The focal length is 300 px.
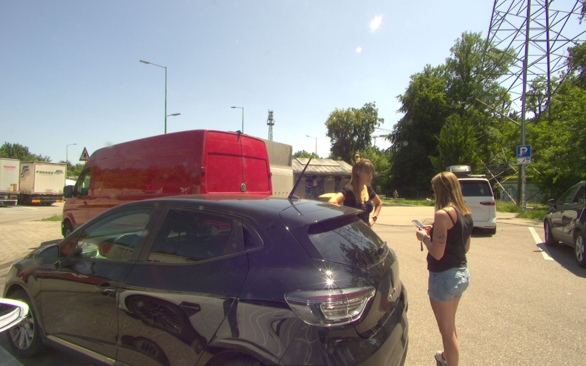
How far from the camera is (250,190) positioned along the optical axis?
567 cm

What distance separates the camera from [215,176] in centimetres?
508

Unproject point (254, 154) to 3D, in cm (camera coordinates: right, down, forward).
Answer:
(-76, -63, 581)

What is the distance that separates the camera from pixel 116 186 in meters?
6.52

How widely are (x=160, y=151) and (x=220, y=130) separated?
130cm

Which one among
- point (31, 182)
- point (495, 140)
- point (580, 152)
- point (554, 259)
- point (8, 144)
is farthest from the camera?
point (8, 144)

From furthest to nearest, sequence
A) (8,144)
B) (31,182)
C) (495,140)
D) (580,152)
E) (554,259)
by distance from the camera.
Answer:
(8,144) > (495,140) > (31,182) > (580,152) > (554,259)

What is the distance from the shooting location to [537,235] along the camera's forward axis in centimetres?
991

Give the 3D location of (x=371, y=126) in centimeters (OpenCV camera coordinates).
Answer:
(1647, -1251, 6293)

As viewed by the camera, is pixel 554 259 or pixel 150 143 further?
pixel 554 259

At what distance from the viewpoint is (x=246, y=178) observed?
18.3 feet

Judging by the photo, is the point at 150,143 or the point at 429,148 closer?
the point at 150,143

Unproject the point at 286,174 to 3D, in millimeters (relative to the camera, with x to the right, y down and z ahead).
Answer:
(-209, -413, 9285)

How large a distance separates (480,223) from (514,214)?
2002cm

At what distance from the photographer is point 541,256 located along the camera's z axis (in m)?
6.73

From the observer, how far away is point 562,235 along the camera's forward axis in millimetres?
6960

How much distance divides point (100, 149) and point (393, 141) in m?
51.7

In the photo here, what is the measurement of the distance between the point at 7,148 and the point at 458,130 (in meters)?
87.9

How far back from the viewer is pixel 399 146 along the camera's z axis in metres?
55.2

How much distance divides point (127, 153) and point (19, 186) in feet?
89.7

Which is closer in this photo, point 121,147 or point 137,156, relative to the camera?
point 137,156

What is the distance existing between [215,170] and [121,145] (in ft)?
10.1

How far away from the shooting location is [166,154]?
5498 mm
